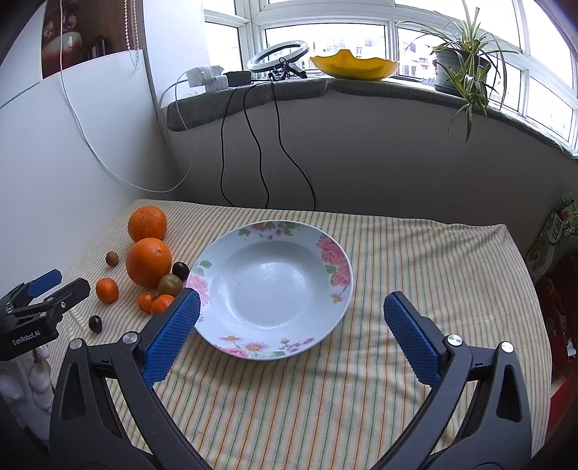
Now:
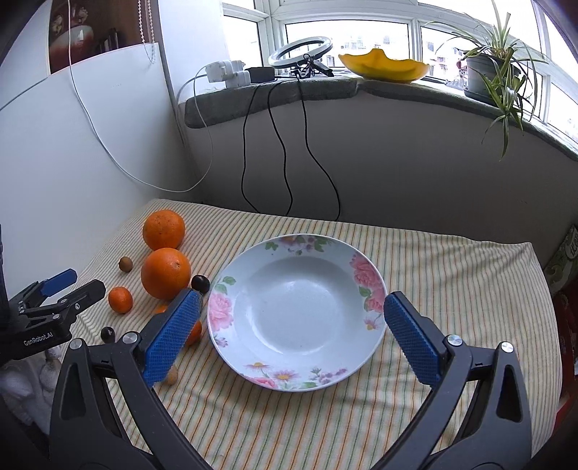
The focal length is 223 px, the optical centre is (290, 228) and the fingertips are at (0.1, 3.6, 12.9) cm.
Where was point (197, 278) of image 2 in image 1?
[177, 265]
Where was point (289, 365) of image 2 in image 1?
[261, 337]
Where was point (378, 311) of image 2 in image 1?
[343, 285]
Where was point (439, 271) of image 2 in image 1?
[407, 252]
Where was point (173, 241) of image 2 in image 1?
[156, 234]
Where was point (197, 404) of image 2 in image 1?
[177, 381]
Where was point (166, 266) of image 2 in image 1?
[149, 253]
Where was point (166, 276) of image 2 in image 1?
[148, 262]
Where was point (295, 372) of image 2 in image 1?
[265, 344]
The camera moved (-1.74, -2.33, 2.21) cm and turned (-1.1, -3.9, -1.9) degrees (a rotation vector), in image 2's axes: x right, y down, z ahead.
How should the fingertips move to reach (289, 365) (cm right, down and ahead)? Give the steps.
In image 1: (261, 337)
Lens distortion: too large to triangulate
Depth ~ 17.0 cm
Right of the camera ~ 0.0 cm
Down from the camera ~ 12.1 cm
Offset = (right, down, depth) - fingertips = (0.0, 12.1, 17.0) - (0.1, 3.6, 12.9) = (-0.1, 8.5, 4.1) cm
If I closed now, would that point be between the fingertips? no
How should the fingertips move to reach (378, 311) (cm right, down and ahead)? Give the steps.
In image 1: (343, 285)
Lens distortion: too large to triangulate
Depth ~ 18.6 cm
Right of the camera ~ 8.2 cm
Down from the camera ~ 7.7 cm
Offset = (right, down, depth) - fingertips = (8.2, 7.7, 18.6) - (0.1, 3.6, 12.9) = (8.1, 4.1, 5.7) cm
If I closed now, would that point be between the fingertips? no
